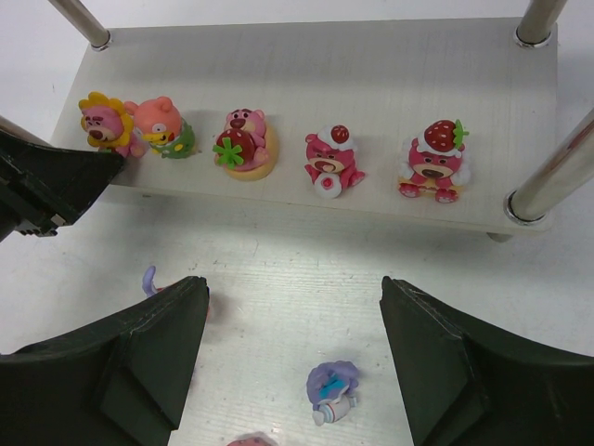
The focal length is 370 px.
Query: How much reach is still needed along the approach axis to get level with the purple bunny at (329, 380)?
Result: 6mm
Query: lateral delta fingertips to the shelf leg at (568, 169)
(1) right: 154mm
(2) left: 154mm
Result: 1
Query: The purple bunny at (329, 380) is on the left or the right of the end effector?
(1) right
(2) left
Result: 1
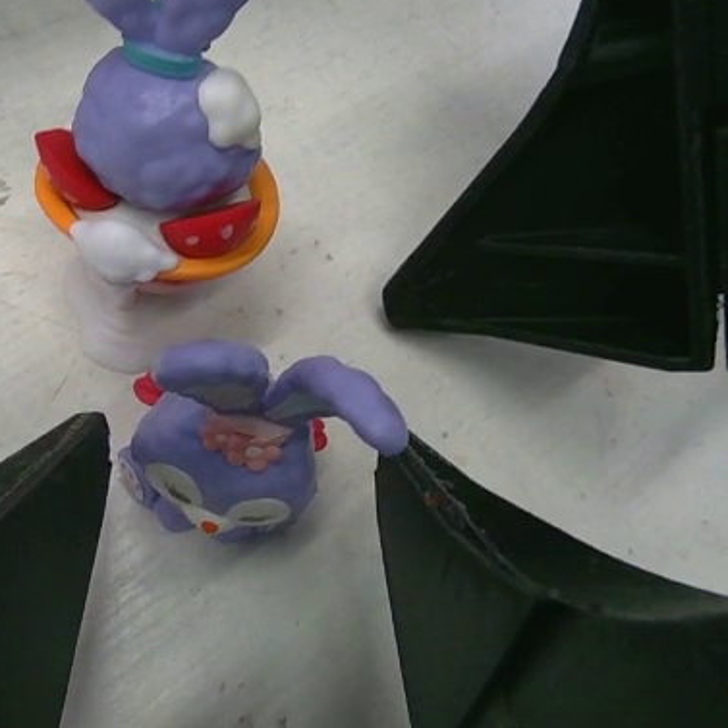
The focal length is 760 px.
Query: How much reach is still needed along the approach axis to get level with the purple bunny at (167, 120)?
(1) 19mm
(2) 35mm
Result: 2
Query: lateral delta fingertips to the purple bunny at (167, 120)
Result: left: 13mm
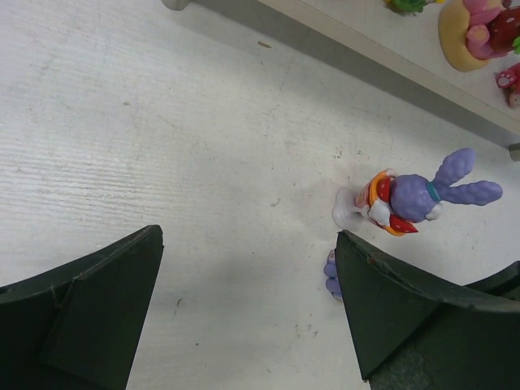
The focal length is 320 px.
Query: How much reach is still needed along the approach axis to get level with the shelf leg at (515, 148)?
(1) 33mm
(2) 123mm
(3) 64mm
(4) 238mm
Result: 4
Query: lateral delta fingertips to the shelf leg at (515, 148)
(1) right: 340mm
(2) left: 340mm
Result: 1
